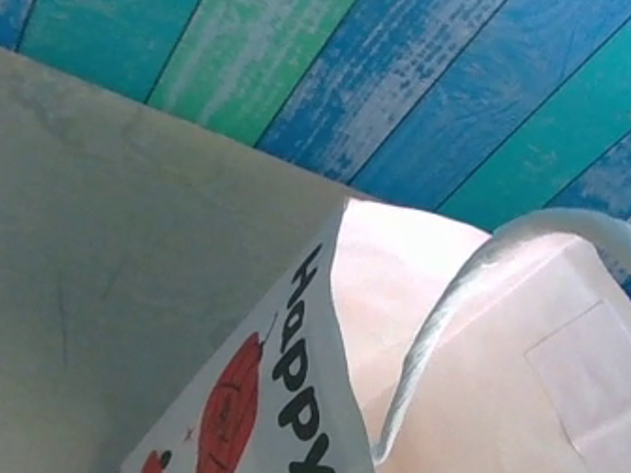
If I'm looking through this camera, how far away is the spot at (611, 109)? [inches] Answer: 25.0 inches.
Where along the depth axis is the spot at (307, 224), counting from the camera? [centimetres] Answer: 59.5 centimetres.
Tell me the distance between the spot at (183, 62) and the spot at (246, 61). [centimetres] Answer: 4.7 centimetres.
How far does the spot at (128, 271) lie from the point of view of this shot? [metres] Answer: 0.476 metres.
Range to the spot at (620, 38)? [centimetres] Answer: 58.1 centimetres.
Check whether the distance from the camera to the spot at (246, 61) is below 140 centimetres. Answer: Yes.
